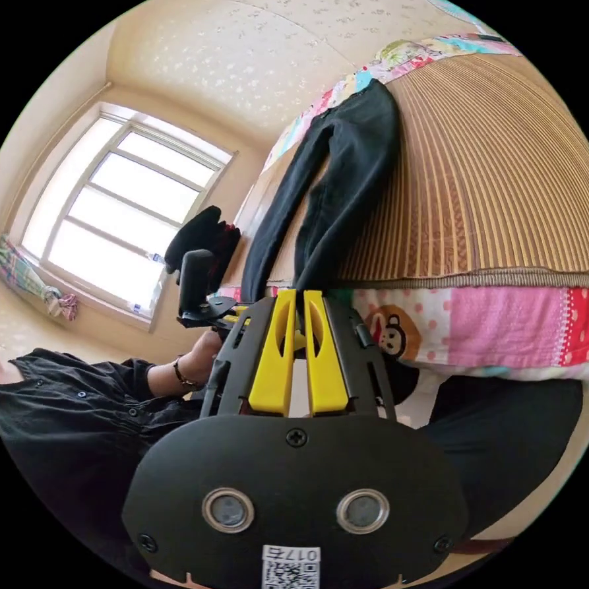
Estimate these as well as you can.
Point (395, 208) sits 21.3 centimeters from the camera.
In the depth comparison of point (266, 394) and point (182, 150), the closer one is point (266, 394).
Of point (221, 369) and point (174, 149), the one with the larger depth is point (174, 149).
